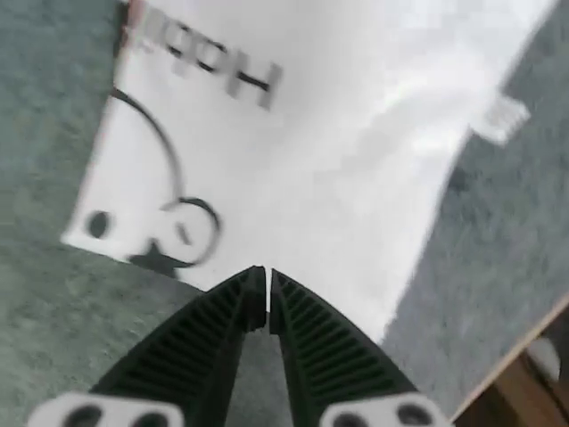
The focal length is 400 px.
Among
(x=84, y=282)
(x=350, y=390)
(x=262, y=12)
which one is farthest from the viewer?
(x=84, y=282)

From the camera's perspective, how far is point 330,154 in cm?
22.3

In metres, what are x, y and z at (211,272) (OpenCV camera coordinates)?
(-0.044, 0.035, 0.243)

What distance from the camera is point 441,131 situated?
0.221 metres

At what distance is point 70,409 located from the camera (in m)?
0.071

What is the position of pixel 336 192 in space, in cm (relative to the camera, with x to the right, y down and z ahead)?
(3.0, -1.2, 22.7)

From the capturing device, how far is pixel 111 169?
0.235 metres

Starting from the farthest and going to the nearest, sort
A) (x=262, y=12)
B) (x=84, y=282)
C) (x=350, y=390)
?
(x=84, y=282), (x=262, y=12), (x=350, y=390)

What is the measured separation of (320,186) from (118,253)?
12.9cm

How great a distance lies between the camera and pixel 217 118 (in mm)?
221

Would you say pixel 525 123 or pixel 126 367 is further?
pixel 525 123

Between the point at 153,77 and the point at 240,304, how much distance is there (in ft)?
0.515

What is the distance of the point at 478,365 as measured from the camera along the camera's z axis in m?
0.249

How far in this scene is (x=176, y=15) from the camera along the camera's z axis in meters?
0.211

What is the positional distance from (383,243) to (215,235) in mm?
98

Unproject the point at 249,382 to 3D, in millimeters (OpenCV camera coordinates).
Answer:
(-23, 109, 261)

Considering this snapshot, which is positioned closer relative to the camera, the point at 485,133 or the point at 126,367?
the point at 126,367

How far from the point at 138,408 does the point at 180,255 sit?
0.567ft

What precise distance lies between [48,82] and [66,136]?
0.102 ft

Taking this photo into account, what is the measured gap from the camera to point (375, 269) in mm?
237

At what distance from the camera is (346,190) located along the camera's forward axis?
0.226 metres

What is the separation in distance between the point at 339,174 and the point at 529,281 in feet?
0.427

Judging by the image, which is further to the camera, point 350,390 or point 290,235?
point 290,235
